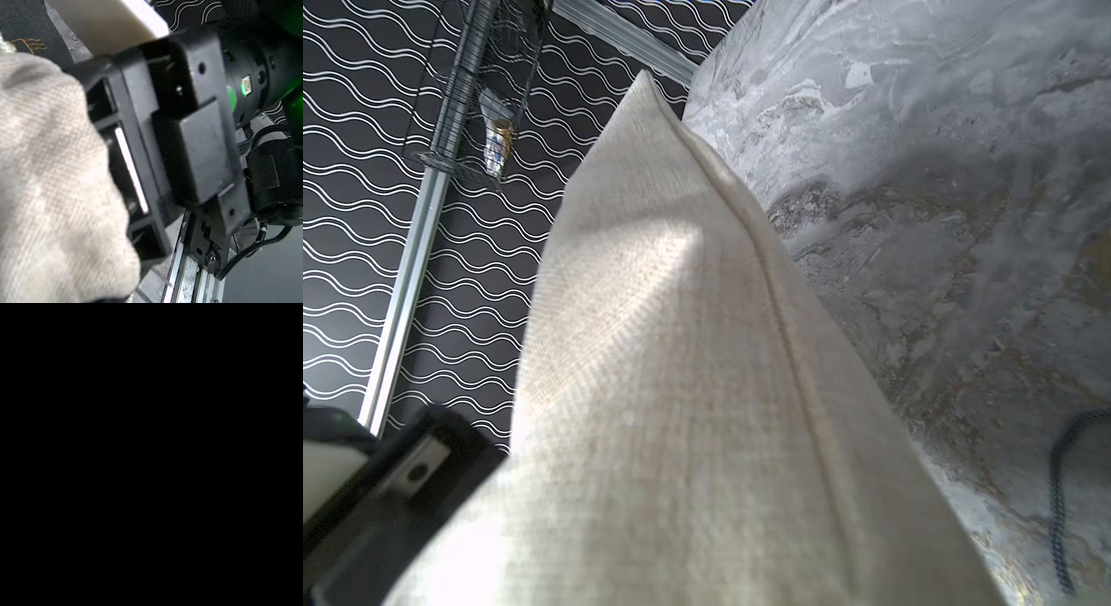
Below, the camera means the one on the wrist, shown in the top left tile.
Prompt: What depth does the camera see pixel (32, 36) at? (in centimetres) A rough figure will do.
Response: Maybe 22 cm.

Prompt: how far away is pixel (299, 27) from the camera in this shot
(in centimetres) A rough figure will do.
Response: That's 13 cm.

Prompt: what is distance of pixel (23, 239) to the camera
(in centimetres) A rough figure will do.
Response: Its depth is about 6 cm.

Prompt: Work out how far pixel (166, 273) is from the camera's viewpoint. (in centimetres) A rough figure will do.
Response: Looks like 33 cm.

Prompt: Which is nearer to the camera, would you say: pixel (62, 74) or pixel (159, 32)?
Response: I'd say pixel (62, 74).

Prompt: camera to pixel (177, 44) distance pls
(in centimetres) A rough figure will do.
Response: Depth: 8 cm.

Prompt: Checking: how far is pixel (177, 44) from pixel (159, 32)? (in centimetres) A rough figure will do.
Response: It comes to 2 cm.

